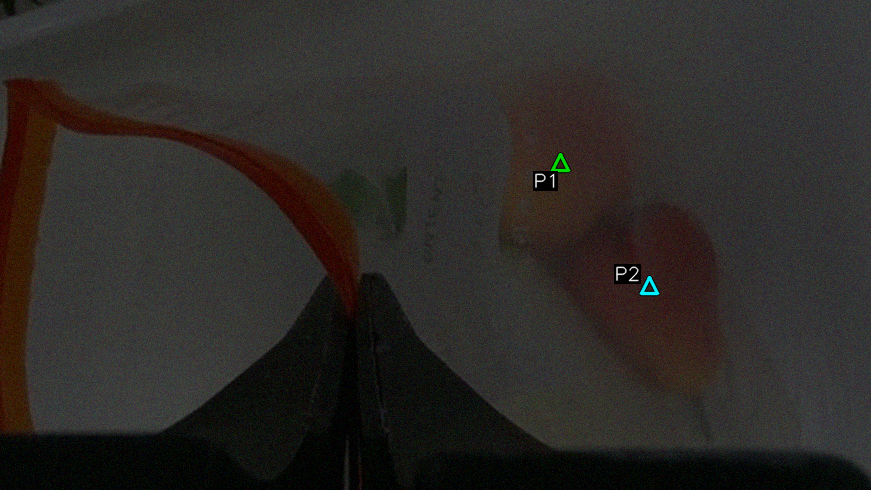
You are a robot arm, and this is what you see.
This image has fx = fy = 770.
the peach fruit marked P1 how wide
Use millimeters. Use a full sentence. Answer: The real-world width of the peach fruit marked P1 is close to 58 millimeters.
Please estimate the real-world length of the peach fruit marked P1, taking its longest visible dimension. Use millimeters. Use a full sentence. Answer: Measured end to end, the peach fruit marked P1 is approximately 87 millimeters.
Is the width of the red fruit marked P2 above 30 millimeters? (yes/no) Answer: Yes.
